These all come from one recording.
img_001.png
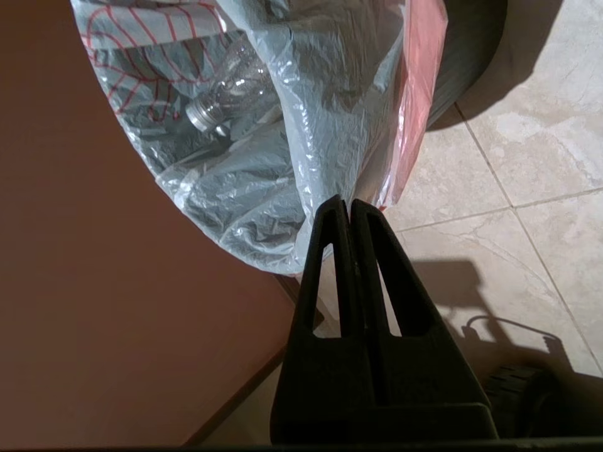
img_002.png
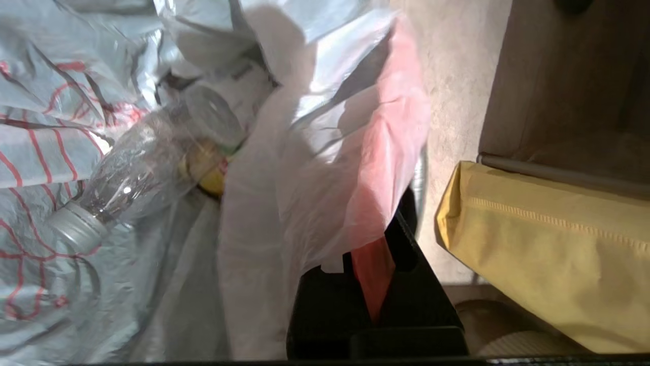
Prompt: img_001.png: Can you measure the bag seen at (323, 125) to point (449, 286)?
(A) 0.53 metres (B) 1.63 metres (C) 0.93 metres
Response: (A)

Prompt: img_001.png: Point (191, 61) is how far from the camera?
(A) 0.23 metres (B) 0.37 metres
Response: (B)

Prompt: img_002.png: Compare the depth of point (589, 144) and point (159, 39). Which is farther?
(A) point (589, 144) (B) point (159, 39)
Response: (A)

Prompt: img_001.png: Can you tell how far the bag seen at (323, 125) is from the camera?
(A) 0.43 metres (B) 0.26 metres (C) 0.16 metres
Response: (C)

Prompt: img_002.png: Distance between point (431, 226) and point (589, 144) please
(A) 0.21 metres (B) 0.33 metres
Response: (B)

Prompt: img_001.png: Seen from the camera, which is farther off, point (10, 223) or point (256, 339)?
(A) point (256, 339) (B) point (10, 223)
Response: (A)

